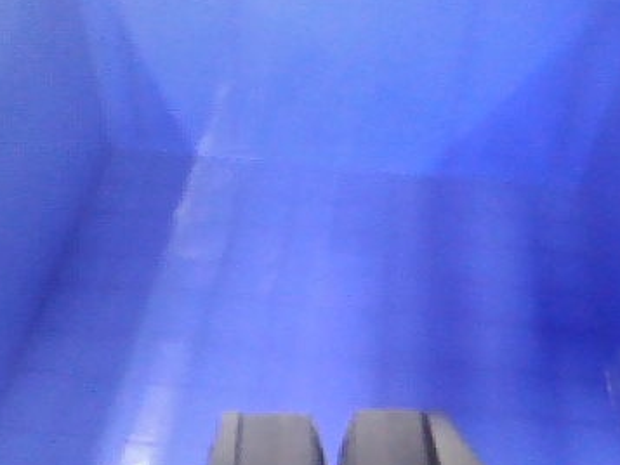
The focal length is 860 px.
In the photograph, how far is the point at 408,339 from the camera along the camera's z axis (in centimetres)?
46.7

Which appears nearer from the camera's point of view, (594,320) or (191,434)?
(191,434)

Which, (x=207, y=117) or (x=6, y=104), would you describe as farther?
(x=207, y=117)

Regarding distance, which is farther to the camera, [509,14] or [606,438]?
[509,14]

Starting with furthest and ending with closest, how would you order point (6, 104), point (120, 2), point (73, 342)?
point (120, 2)
point (73, 342)
point (6, 104)

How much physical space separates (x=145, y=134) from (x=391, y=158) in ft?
0.527

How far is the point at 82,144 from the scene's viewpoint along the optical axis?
20.44 inches

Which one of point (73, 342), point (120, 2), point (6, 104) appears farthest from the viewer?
point (120, 2)

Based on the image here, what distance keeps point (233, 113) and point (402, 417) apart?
17.62 inches

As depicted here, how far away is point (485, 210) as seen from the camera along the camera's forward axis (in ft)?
1.780

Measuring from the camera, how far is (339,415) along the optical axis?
430 mm

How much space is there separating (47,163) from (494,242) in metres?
0.263

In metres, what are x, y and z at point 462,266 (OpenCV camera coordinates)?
(0.091, 0.020, 0.508)

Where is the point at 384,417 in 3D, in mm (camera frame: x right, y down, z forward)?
(10, 25, 117)

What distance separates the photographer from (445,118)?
53.7 centimetres

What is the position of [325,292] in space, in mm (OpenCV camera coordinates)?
(9, 34, 490)

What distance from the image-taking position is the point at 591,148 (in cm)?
53.8

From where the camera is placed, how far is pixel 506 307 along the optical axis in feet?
1.590

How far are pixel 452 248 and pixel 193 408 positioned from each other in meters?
0.186

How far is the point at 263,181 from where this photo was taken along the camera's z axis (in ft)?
1.828

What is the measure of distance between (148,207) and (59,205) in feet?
0.205

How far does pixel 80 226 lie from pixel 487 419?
0.866 feet

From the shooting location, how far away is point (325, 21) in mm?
500
